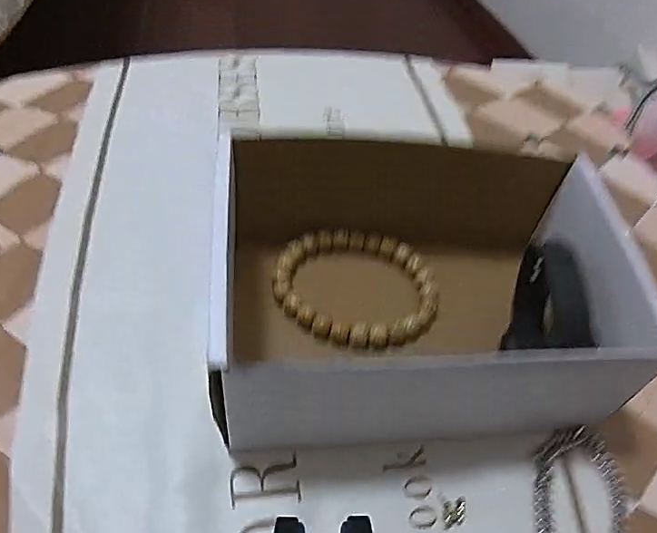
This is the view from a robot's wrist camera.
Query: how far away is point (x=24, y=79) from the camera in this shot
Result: It's about 39.7 cm away.
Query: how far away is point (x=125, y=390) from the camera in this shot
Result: It's about 22.9 cm away.
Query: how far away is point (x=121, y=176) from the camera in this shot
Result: It's about 32.0 cm away.
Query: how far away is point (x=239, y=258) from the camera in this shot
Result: It's about 28.2 cm away.
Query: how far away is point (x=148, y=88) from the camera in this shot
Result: It's about 38.7 cm away.
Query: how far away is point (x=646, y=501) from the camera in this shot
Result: It's about 22.0 cm away.
